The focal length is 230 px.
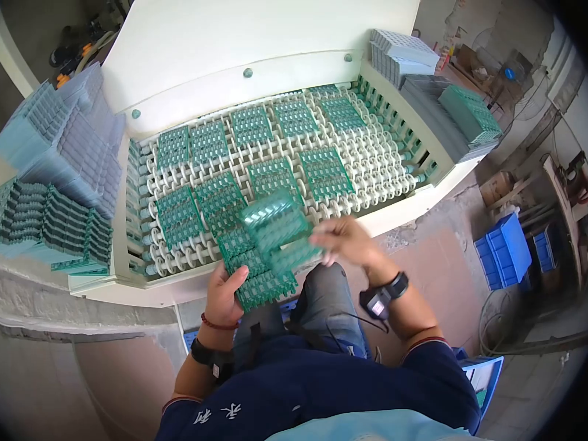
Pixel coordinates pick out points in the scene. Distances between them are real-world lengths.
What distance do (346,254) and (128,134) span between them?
59.7 cm

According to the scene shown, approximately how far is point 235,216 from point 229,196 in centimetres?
4.8

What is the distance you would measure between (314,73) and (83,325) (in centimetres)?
106.6

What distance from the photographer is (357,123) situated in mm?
539

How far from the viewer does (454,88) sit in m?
0.324

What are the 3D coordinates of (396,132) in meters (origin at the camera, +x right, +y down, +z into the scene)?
(0.291, -0.238, 0.549)

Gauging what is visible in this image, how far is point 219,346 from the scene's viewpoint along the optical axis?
0.325 m

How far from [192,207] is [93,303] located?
60.1 cm

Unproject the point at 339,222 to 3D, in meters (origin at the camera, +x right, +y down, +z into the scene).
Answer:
(0.072, 0.004, 0.352)

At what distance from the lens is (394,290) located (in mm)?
333

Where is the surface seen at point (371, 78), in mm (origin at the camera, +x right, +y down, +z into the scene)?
(237, -406, 536)

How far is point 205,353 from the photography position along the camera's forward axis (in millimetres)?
307

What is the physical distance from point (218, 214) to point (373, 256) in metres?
0.297

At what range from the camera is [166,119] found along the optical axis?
483mm

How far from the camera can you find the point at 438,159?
43.8 cm

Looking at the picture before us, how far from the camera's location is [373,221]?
83.1 cm

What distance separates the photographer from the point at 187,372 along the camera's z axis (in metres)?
0.298

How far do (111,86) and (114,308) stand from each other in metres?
0.796
